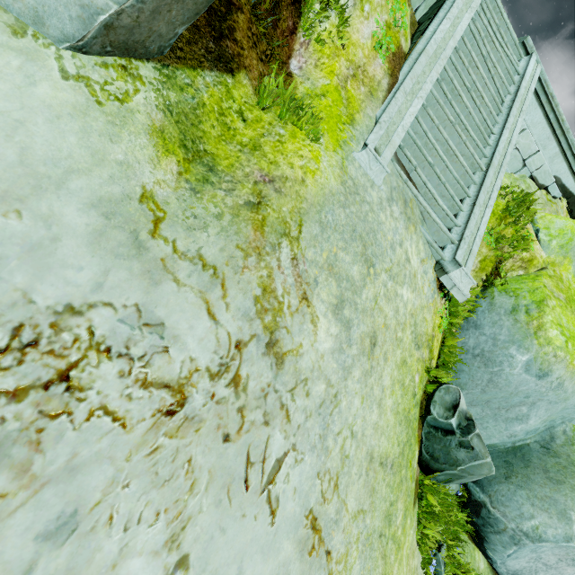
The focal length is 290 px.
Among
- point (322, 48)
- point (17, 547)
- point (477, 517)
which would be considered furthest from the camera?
point (477, 517)

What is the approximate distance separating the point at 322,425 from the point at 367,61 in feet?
16.5

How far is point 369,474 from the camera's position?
3.22 metres

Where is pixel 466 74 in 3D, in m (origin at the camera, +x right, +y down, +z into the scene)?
(3.75, -4.47, 6.02)

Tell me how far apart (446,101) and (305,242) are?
16.6ft

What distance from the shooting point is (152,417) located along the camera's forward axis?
1.90 m

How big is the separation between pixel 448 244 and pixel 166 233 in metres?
4.92

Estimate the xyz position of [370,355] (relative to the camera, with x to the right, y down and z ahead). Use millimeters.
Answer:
(971, 792, 3357)

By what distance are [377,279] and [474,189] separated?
12.6 ft

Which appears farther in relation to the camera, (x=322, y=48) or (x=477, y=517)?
(x=477, y=517)

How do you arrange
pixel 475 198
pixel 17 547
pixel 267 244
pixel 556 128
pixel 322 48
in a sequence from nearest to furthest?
pixel 17 547 → pixel 267 244 → pixel 322 48 → pixel 475 198 → pixel 556 128

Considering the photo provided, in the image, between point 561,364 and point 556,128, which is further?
point 556,128

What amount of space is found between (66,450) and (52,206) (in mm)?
1441

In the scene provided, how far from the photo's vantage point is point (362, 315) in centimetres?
331

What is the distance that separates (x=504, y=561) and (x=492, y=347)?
4.61 m

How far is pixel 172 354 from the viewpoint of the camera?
2.02 m

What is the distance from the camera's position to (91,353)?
1771mm

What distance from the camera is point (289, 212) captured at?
2.76 m

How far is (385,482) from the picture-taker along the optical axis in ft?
11.4

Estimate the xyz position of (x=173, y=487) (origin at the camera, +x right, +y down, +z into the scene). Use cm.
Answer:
(-75, 132, 190)

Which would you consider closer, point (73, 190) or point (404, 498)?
point (73, 190)

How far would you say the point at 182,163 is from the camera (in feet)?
7.48

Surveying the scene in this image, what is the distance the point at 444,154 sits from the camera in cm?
552
